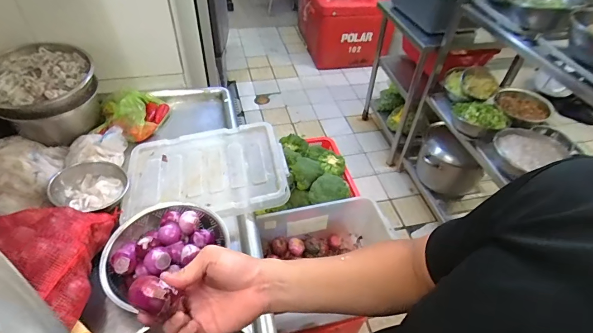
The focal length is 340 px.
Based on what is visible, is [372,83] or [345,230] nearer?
[345,230]

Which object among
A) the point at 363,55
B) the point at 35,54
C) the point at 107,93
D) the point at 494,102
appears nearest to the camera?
the point at 35,54

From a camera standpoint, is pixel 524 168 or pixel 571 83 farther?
pixel 524 168

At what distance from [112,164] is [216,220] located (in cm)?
35.4

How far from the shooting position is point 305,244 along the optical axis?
1.039 metres

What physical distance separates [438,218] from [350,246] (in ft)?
2.913

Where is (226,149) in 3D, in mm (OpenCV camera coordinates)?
(-199, -47, 961)

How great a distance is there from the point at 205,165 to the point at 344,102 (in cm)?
182.0

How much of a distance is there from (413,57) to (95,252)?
195.6 centimetres

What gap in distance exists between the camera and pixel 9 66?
0.914 m

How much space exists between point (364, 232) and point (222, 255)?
2.595ft

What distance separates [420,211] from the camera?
1.863 meters

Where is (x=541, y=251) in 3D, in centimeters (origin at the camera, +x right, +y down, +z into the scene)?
(17.2, 6.0, 23.7)

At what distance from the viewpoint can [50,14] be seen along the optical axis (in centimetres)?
96.0

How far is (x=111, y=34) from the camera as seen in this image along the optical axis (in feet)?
3.415

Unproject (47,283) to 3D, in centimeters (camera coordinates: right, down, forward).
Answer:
(-42.5, 20.0, 57.6)

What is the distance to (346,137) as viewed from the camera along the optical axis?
229.6cm

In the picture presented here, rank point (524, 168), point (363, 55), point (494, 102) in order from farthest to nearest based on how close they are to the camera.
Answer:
1. point (363, 55)
2. point (494, 102)
3. point (524, 168)

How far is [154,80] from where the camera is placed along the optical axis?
3.804ft

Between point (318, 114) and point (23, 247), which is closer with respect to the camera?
point (23, 247)

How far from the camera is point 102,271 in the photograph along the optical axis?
2.184 ft

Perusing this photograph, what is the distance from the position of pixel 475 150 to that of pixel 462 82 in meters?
0.328

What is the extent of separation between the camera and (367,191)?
1.961 m
